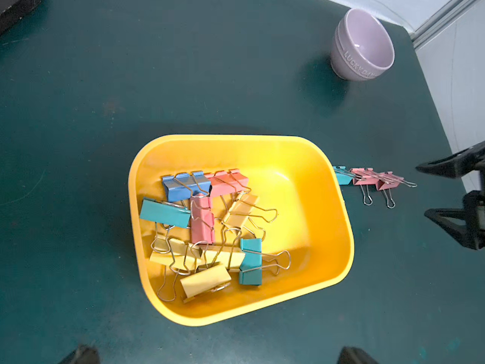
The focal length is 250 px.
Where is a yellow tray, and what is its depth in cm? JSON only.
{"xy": [287, 167], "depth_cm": 34.1}
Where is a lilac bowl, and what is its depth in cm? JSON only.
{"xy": [355, 49], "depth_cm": 39.6}
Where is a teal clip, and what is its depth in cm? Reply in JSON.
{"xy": [251, 277], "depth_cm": 29.1}
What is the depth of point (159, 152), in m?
0.243
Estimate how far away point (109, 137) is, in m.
0.281
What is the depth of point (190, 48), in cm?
35.2
